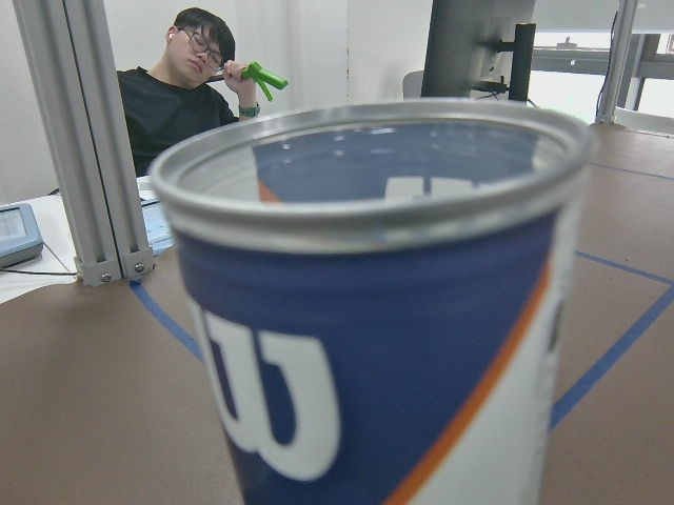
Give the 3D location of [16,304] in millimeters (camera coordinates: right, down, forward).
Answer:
(-294, 46, 446)

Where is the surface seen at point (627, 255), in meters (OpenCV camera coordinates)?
(0.319, 0.001, 0.537)

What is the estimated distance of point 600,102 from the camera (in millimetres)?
1184

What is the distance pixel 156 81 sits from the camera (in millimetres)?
1346

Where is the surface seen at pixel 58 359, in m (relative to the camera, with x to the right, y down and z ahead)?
(-0.214, 0.081, 0.374)

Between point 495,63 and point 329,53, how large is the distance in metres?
1.312

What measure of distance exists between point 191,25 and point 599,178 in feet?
3.558

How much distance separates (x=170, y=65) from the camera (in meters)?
1.347

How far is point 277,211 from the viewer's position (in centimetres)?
13.4

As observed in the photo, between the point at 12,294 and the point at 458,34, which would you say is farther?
the point at 458,34

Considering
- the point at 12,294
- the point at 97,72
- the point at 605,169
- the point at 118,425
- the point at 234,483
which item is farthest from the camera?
the point at 605,169

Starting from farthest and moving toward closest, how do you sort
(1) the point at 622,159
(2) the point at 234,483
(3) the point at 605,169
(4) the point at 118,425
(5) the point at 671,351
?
(1) the point at 622,159
(3) the point at 605,169
(5) the point at 671,351
(4) the point at 118,425
(2) the point at 234,483

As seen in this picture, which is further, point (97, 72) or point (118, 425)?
point (97, 72)

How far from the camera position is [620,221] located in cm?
62.5

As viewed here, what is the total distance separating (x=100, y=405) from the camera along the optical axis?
330 mm

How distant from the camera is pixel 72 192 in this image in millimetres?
428

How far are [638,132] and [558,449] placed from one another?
1080 mm

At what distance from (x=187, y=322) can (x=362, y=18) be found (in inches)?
82.71

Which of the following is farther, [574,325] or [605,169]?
[605,169]

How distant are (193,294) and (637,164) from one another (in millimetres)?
933

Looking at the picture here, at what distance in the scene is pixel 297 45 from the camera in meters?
2.342

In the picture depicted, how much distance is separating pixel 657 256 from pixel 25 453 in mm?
602

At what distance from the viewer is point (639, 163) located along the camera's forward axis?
2.887 ft
